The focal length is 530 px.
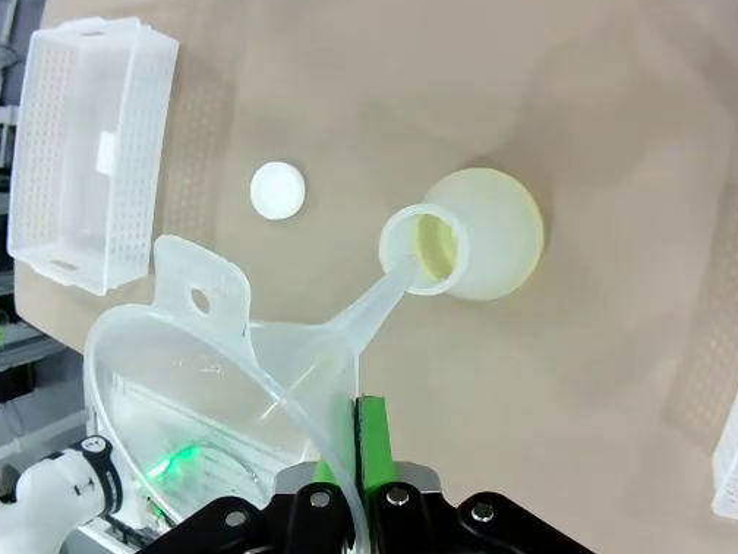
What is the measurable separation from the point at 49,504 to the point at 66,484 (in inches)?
1.85

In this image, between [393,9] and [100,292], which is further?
[100,292]

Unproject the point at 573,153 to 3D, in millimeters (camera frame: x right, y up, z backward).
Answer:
(161, 97, -388)

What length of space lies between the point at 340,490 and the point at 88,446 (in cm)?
73.0

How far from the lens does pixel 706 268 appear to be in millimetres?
357

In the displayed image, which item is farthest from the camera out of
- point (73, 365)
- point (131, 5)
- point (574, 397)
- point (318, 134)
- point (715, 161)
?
point (73, 365)

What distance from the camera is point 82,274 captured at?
1.735 feet

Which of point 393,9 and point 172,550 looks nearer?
point 172,550

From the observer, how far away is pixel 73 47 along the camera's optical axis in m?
0.56

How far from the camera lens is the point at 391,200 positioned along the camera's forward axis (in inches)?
17.74

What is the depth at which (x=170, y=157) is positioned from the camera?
537mm

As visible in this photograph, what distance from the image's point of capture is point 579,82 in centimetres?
37.8

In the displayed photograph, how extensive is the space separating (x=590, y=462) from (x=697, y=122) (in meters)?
0.29

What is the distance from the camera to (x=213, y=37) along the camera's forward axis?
0.50 metres

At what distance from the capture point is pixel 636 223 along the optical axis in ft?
1.23

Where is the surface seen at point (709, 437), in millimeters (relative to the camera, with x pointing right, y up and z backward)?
(288, -131, -366)

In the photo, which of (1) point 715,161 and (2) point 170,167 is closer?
(1) point 715,161

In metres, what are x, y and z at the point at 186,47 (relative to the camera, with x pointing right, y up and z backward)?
(-0.193, 0.249, -0.511)

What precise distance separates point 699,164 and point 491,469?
312mm

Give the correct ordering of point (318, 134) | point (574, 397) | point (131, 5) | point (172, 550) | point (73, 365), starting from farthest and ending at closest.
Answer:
point (73, 365), point (131, 5), point (318, 134), point (574, 397), point (172, 550)

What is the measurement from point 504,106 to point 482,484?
1.076 ft

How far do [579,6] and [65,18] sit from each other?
0.64m

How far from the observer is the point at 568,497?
420mm
